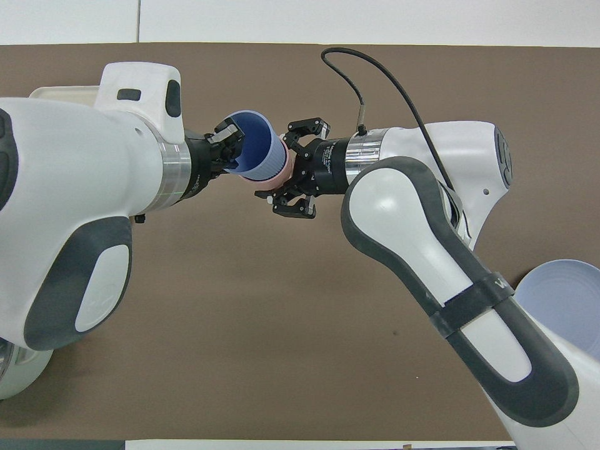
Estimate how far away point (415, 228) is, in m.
0.363
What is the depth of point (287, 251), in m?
0.848
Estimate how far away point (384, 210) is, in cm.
37.3
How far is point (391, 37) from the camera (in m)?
0.908
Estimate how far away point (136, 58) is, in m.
0.891
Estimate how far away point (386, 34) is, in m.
0.910
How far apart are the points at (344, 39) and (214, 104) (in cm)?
30.7
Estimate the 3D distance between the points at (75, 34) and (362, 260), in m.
0.772
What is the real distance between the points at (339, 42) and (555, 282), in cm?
65.6
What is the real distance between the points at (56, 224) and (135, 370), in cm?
64.5
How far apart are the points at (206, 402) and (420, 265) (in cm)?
62.4
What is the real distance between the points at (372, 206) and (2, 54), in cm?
95.4
